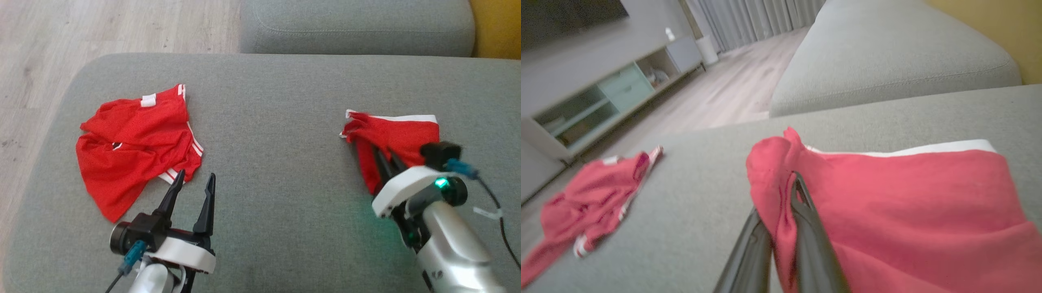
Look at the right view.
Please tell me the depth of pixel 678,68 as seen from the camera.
Looks like 2.407 m.

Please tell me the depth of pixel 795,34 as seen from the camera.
Looks like 2.810 m.

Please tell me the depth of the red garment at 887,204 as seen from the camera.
Looks like 0.138 m.

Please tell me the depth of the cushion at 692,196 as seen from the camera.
Looks like 0.269 m.

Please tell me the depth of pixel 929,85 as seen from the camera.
Looks like 0.399 m.

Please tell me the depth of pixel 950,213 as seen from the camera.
Looks like 0.128 m.

